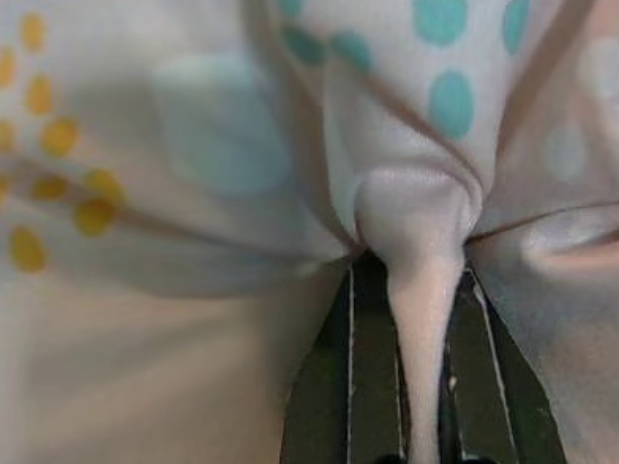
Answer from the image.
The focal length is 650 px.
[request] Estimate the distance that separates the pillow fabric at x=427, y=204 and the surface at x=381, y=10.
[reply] 2.4 centimeters
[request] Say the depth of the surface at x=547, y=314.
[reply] 8.6 centimeters
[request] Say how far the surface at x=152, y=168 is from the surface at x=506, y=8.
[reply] 5.2 centimeters
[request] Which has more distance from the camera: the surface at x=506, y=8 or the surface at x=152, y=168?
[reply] the surface at x=152, y=168
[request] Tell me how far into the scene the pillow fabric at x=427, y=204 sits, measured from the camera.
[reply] 7.8 centimeters
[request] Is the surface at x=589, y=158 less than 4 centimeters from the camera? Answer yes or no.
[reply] no
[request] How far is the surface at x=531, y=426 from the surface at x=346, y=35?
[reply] 4.7 centimeters
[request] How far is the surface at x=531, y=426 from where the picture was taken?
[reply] 6.9 centimeters
